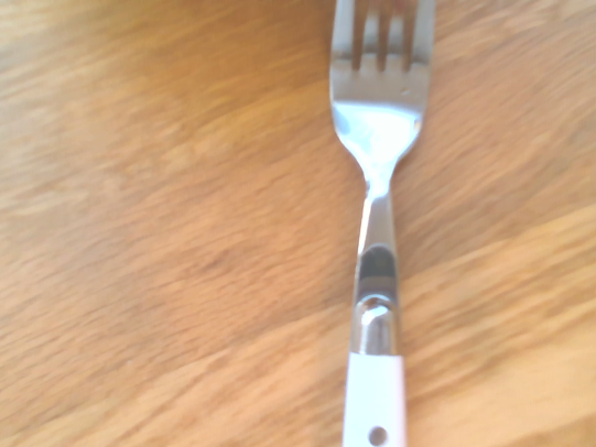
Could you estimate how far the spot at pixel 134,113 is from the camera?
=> 20.2 cm
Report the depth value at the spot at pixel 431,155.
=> 20.3 cm
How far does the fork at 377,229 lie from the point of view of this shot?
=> 19.3 cm
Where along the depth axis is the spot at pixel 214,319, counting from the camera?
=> 19.9 cm
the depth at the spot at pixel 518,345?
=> 20.0 cm
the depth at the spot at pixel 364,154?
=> 19.6 cm
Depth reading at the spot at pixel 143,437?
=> 19.7 cm
